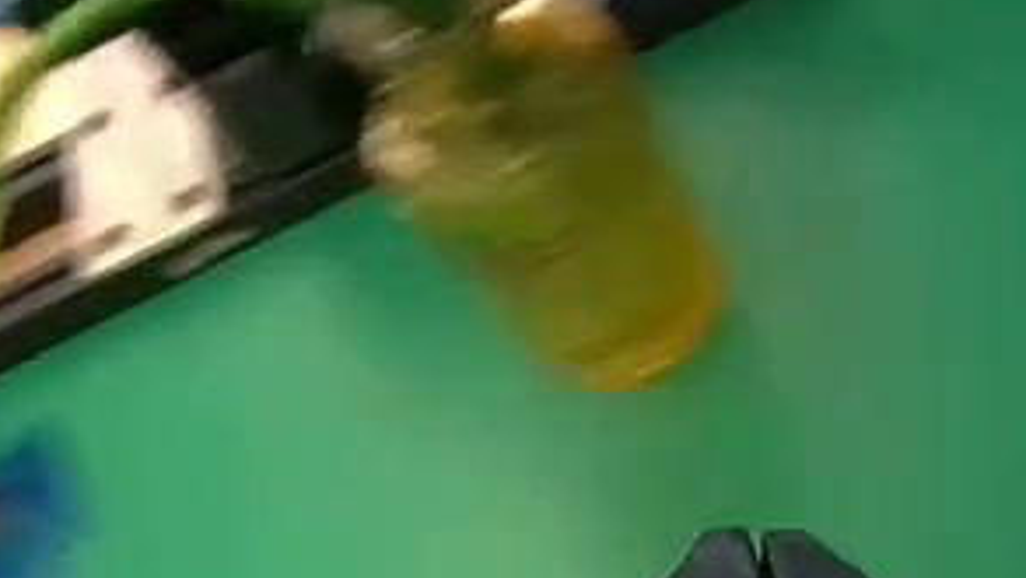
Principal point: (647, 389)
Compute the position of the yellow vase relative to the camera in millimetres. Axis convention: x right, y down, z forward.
-28, -49, 238
